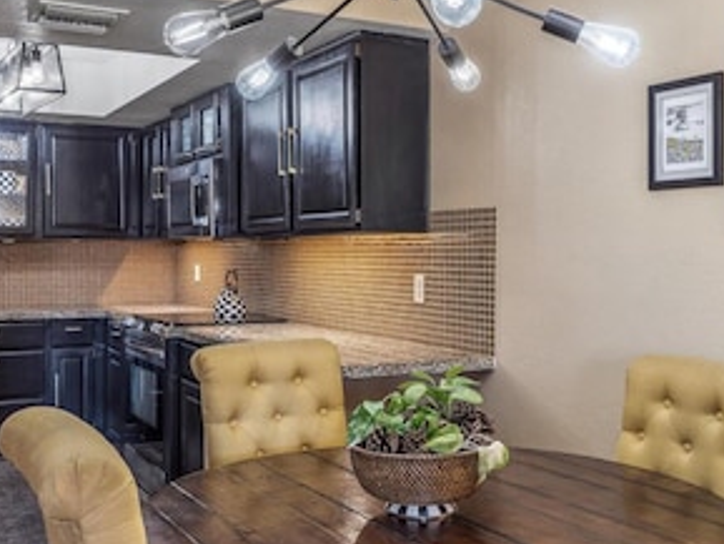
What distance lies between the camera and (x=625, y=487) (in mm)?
1944

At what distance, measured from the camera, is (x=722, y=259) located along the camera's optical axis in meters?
2.38

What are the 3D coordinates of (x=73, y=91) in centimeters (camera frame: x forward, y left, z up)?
(551, 186, 117)

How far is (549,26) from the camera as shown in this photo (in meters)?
1.71

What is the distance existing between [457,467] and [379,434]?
0.17 meters

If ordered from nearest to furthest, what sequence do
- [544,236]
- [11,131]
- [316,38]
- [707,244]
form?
1. [707,244]
2. [544,236]
3. [316,38]
4. [11,131]

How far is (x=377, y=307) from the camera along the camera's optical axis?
402 cm

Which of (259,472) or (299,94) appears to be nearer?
(259,472)

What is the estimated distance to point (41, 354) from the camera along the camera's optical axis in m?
5.47

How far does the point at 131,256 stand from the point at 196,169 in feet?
6.25

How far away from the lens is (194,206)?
4737 millimetres

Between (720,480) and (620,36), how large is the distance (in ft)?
3.44

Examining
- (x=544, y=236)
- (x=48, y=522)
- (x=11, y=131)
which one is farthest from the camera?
(x=11, y=131)

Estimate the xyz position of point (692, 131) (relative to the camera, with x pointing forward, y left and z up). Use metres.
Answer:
(2.44, -0.93, 0.40)

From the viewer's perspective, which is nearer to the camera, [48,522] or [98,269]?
[48,522]

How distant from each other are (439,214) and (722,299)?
4.50 ft

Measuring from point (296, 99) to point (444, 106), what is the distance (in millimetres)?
657

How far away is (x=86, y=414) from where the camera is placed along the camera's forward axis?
18.3 feet

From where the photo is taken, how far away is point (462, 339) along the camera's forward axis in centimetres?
340

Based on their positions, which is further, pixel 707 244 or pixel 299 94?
pixel 299 94

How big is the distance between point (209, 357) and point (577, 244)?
4.18 feet

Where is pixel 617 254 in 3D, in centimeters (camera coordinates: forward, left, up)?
(270, -79, 6)

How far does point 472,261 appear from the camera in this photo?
3.36 meters
